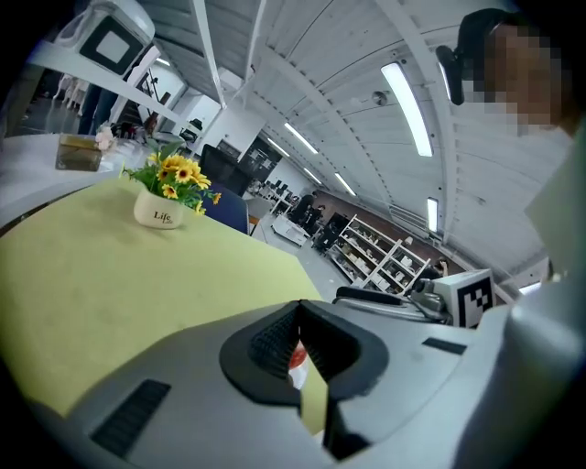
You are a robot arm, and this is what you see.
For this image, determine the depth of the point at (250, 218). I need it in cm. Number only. 172.1
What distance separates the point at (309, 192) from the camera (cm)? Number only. 525.2
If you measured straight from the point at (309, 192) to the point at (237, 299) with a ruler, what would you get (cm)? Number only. 532.2
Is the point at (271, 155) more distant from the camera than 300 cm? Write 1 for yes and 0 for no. 1
